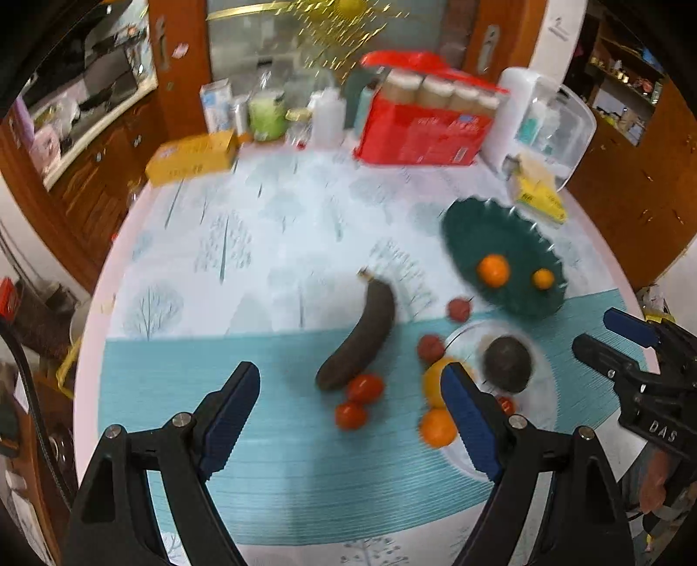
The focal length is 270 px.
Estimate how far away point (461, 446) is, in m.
0.230
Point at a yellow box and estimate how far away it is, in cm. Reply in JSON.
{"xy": [194, 156], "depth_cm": 38.7}
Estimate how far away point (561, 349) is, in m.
0.298
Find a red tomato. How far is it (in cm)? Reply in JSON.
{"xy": [366, 388], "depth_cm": 23.1}
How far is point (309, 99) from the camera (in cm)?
44.2
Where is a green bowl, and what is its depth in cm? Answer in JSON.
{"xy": [478, 228], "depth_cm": 39.5}
